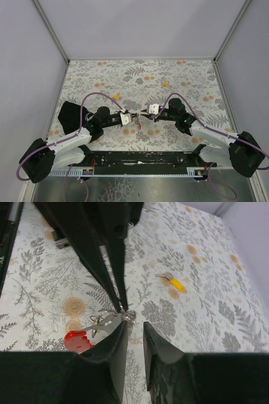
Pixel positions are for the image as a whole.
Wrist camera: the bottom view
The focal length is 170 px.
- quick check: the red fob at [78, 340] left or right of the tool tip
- left
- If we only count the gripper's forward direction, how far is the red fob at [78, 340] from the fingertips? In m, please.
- 0.014 metres
